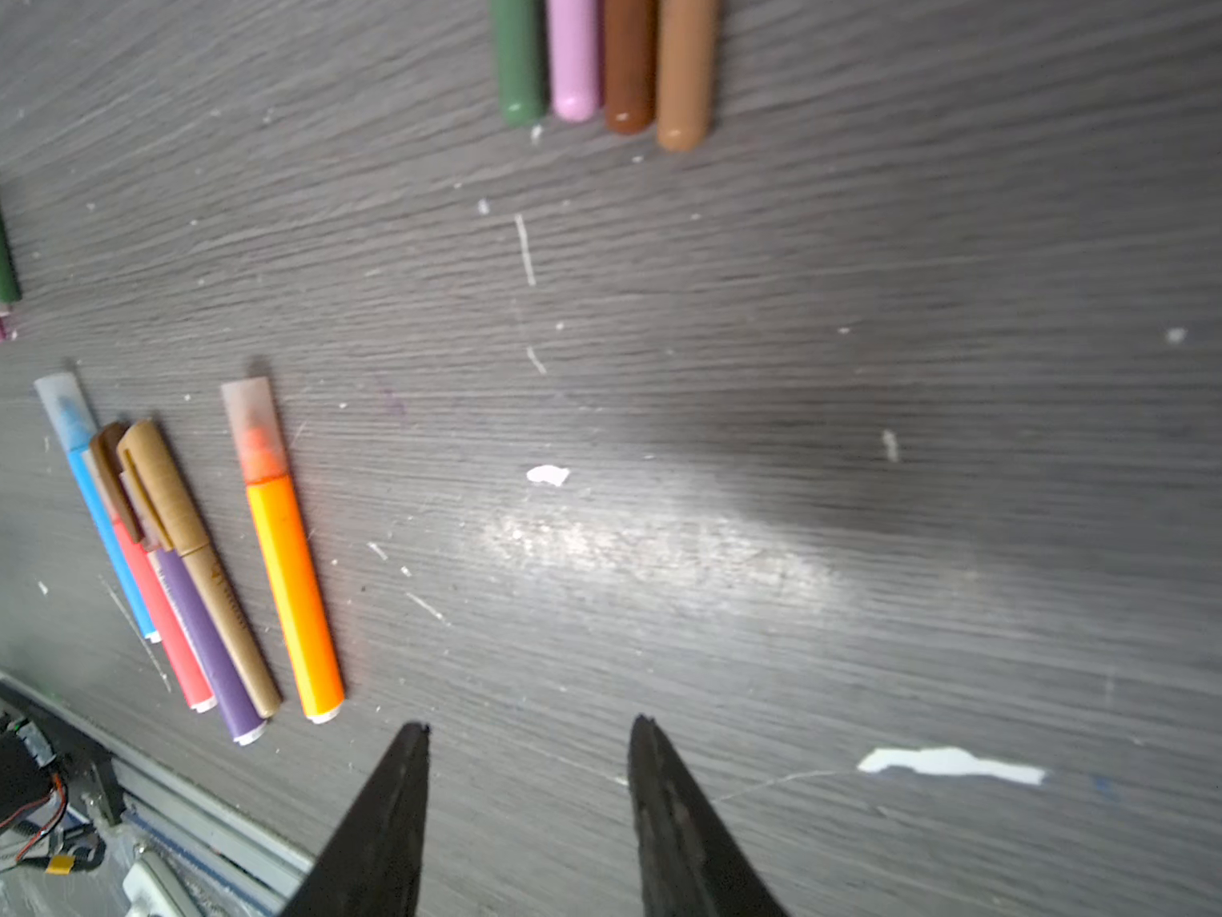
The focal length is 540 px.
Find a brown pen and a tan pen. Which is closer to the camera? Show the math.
Brown pen: at (676, 44), depth ≈ 10.2 cm
Tan pen: at (147, 461), depth ≈ 23.4 cm
Comparison: 10.2 < 23.4
Answer: brown pen
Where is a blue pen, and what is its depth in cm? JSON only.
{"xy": [57, 388], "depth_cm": 26.1}
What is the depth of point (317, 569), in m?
0.21
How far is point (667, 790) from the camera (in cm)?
7.5
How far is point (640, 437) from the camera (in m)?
0.14
